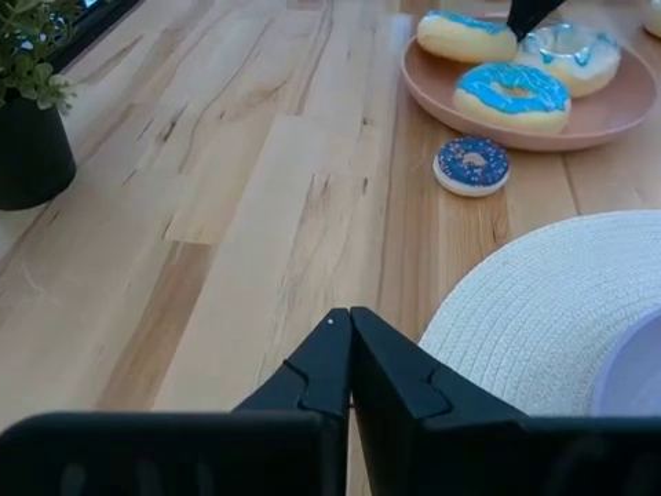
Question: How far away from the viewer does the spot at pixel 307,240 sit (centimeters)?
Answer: about 27.2 centimeters

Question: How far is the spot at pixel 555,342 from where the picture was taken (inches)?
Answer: about 8.8 inches

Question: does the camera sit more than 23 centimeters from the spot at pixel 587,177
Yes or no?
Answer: yes

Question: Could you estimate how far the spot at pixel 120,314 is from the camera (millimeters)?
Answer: about 235 millimeters

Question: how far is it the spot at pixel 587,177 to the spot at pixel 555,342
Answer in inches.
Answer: about 5.7 inches

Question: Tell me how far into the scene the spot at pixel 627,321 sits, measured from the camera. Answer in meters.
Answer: about 0.231 meters

